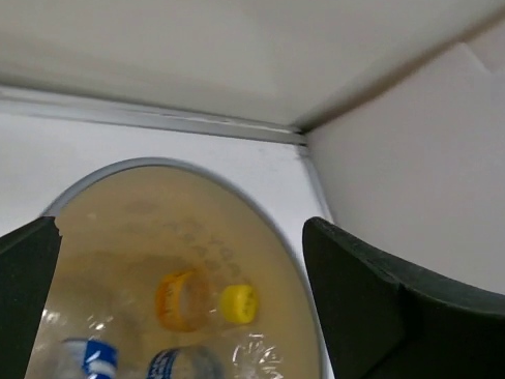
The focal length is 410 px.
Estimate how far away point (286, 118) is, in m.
0.86
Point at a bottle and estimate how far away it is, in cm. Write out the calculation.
Location: (194, 303)
Edges: (206, 273), (206, 328)
Size in the image = 328 - 273 = 55 px
Real size: about 5.1 cm
Distance = focal length * real size / size in the image = 410 * 5.1 / 55 = 38.0 cm
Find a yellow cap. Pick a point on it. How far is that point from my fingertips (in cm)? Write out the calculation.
Where the fingertips would meet: pixel (179, 225), depth: about 14.9 cm
Yellow cap: pixel (239, 301), depth: about 35.5 cm
Forward = object depth - fingertip depth = 35.5 - 14.9 = 20.6 cm
Right of the fingertips: about 4.4 cm
Down from the fingertips: about 9.0 cm
Total distance = sqrt(forward^2 + right^2 + down^2) = sqrt(20.6^2 + 4.4^2 + 9.0^2) = 22.9 cm
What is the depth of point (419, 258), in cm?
74.4
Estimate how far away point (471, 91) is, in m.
0.70
